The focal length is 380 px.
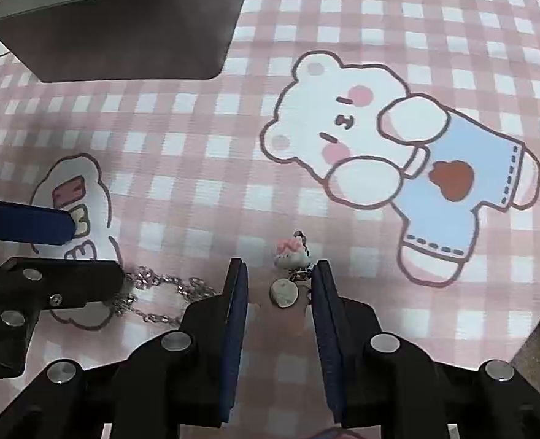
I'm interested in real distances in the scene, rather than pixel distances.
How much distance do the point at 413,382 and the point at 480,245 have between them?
102mm

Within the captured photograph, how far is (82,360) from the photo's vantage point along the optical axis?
16.3cm

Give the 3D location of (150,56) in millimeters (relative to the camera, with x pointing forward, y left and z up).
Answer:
(177, 63, 83)

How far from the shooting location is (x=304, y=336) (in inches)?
5.91

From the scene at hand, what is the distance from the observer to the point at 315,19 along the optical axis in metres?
0.190

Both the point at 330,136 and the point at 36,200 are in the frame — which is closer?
the point at 330,136

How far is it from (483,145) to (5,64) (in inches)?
13.35

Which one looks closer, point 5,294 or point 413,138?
point 5,294

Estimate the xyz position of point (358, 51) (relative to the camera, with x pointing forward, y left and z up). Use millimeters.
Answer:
(180, -46, 87)

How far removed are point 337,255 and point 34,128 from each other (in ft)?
0.660

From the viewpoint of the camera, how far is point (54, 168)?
19.4 centimetres

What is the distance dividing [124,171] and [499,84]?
0.201m

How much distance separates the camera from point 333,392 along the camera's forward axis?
0.248 feet

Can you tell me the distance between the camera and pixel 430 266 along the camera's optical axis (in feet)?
0.485

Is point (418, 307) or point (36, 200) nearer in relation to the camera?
point (418, 307)

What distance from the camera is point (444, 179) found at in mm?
155

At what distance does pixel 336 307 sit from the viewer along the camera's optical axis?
94 millimetres

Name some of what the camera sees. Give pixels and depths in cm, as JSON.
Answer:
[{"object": "small pink charm", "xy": [293, 254], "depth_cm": 16.0}]
